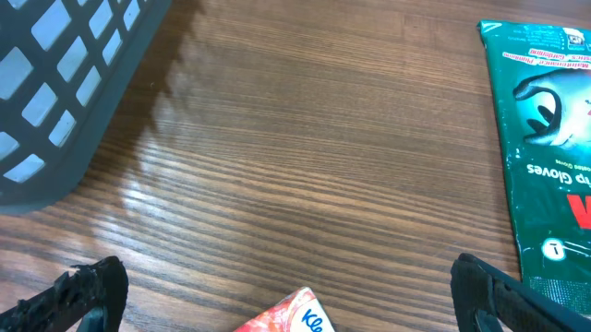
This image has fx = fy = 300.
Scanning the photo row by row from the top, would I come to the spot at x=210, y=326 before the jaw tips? no
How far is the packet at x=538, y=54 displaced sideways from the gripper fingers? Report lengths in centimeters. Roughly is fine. right 24
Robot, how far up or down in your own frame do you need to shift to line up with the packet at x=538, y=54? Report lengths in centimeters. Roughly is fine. up 4
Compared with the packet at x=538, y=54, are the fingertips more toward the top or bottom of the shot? bottom
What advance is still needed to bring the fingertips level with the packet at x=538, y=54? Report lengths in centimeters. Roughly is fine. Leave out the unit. 25
